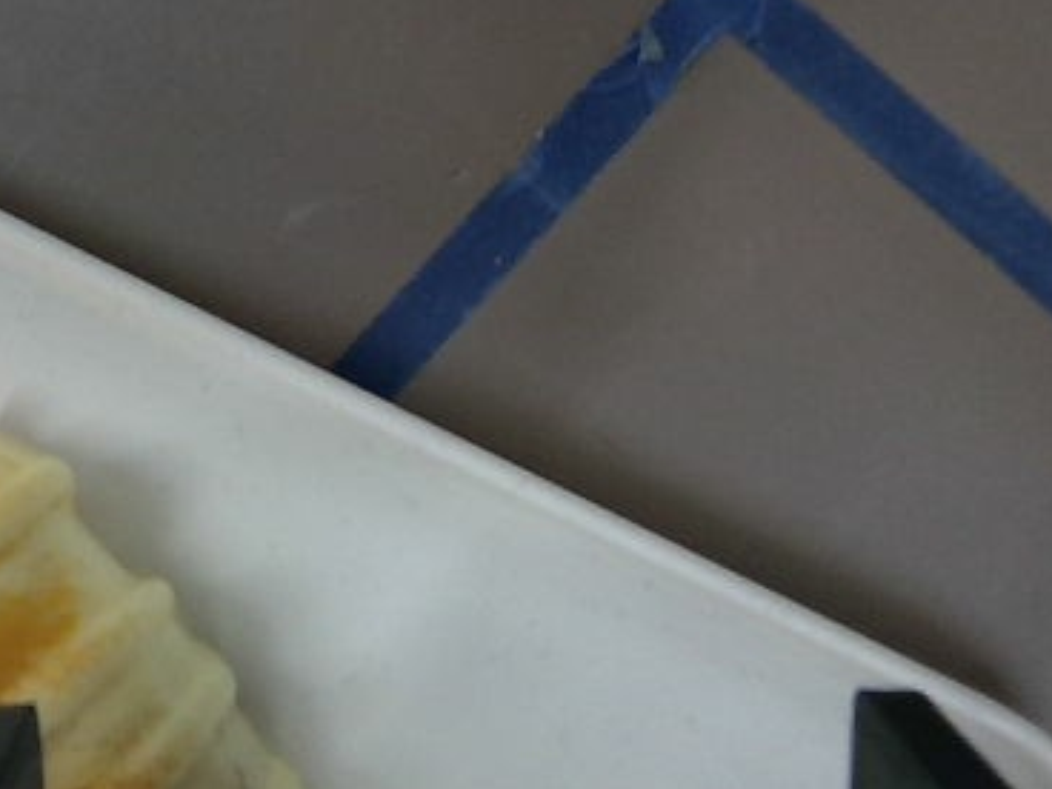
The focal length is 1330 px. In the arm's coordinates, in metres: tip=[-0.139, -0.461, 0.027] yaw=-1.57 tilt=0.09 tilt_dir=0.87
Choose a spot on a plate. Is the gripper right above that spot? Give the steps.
Plate: at (541, 718)
Going straight down, the gripper lands at: (440, 637)
Gap right in the picture: about 0.014 m
Gap up in the picture: about -0.013 m
Picture right, in the arm's axes = (cos(yaw), sin(yaw)) = (cos(-1.57), sin(-1.57)) = (0.001, -1.000)
Picture up, in the arm's axes = (-sin(yaw), cos(yaw)) = (1.000, 0.001)
Move = gap right * picture right + gap up * picture up = 0.014 * (0.001, -1.000) + (-0.013) * (1.000, 0.001) = (-0.013, -0.014) m
New position = tip + move = (-0.139, -0.461) + (-0.013, -0.014) = (-0.152, -0.475) m
Length of the move = sqrt((-0.013)^2 + (-0.014)^2) = 0.019 m
Lined up (within 0.02 m)? 0.019 < 0.02, so yes
